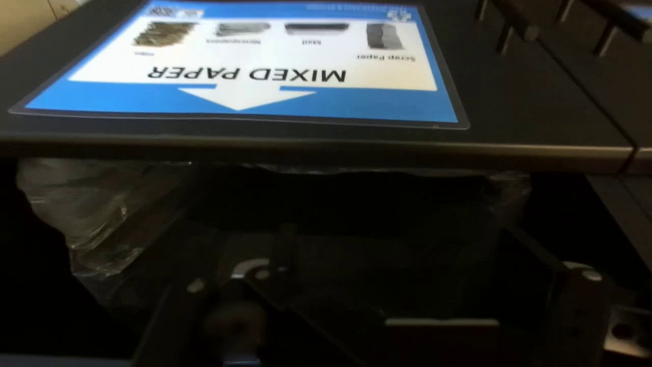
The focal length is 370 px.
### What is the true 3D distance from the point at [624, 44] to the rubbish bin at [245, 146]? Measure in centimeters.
It's about 33.6 centimeters.

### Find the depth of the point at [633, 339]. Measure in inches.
The camera is 4.4 inches from the point at [633, 339].

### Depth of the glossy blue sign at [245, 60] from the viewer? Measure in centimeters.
Looks like 29.6 centimeters.

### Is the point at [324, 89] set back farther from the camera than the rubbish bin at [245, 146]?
yes

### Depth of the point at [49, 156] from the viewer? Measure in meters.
0.239 meters from the camera.

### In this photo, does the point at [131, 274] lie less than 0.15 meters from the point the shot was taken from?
no

